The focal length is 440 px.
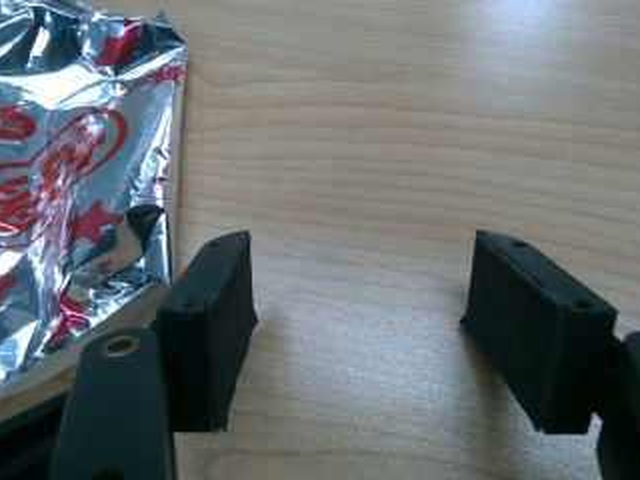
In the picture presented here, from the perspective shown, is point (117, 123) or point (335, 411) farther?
point (117, 123)

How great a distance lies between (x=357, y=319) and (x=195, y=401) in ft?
0.174

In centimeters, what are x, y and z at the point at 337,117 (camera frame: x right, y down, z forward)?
(0.6, -4.3, 15.1)

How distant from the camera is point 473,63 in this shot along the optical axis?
0.523 ft

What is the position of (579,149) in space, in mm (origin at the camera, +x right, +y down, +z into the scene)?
(81, -28, 134)

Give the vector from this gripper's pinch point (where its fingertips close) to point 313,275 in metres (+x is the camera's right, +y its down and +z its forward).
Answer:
(-0.012, 0.003, 0.009)

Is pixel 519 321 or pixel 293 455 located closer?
pixel 519 321

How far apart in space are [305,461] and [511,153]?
107mm

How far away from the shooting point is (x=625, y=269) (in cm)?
11.4

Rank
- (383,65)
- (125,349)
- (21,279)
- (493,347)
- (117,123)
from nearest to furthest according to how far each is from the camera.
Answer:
(125,349), (493,347), (21,279), (117,123), (383,65)

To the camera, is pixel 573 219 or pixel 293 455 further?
pixel 573 219

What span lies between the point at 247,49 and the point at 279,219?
0.283ft

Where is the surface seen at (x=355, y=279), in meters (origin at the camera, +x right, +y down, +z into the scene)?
(0.010, 0.011, 0.119)

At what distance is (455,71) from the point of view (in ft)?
0.519

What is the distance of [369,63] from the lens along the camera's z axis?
0.165m

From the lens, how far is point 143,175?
12.7 centimetres

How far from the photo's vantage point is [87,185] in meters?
0.121

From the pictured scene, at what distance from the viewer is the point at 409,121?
147 mm

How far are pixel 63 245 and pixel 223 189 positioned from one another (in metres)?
0.049

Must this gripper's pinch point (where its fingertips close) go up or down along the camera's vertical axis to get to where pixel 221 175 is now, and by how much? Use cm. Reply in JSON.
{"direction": "up", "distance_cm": 2.8}

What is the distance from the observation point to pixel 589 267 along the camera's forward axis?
0.115 m

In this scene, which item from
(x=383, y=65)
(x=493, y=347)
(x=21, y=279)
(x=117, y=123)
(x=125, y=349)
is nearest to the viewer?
(x=125, y=349)

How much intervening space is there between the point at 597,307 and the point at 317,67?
0.134 metres

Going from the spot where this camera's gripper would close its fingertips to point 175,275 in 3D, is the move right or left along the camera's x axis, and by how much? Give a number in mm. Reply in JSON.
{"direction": "left", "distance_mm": 50}

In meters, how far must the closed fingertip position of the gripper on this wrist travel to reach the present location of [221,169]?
0.061

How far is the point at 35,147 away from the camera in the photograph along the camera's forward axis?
5.68 inches

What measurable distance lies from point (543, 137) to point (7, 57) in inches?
7.33
